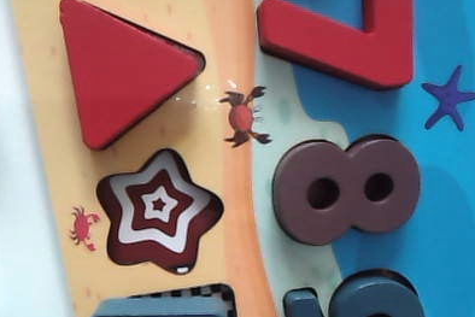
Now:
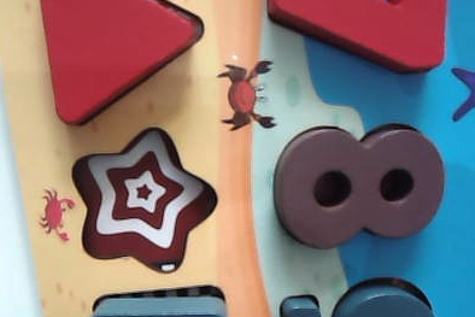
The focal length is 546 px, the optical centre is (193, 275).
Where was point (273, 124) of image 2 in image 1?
[268, 140]
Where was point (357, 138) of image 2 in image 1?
[342, 148]
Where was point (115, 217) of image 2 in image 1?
[134, 228]
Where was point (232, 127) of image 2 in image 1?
[233, 144]
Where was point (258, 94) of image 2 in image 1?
[255, 115]
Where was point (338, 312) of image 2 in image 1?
[334, 301]
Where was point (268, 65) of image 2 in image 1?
[262, 90]
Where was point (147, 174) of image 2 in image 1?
[161, 188]
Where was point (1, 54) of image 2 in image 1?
[32, 92]
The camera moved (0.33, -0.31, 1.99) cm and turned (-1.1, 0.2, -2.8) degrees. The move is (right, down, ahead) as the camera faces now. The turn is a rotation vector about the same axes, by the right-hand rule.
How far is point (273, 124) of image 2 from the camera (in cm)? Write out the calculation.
In image 1: (268, 140)
Lens distortion: small
Without the rotation = (268, 140) rotated by (1.1, -0.2, 2.8) degrees = (273, 133)
Parallax in y = 133 − 124 = 9 px, too small to triangulate
Depth by eye ≈ 13.7 cm
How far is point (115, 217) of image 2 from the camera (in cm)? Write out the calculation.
In image 1: (134, 228)
Lens distortion: small
Without the rotation = (134, 228) rotated by (1.1, -0.2, 2.8) degrees = (135, 215)
Parallax in x = 135 − 115 = 20 px
Pixels from centre = 135 − 193 = -58 px
Depth = (focal length × move right − pixels from centre × move ahead) / parallax = (546 × 0.33 − (-58) × 1.99) / 20 = (180.18 − (-115.42)) / 20 = 295.6 / 20 = 14.8 cm
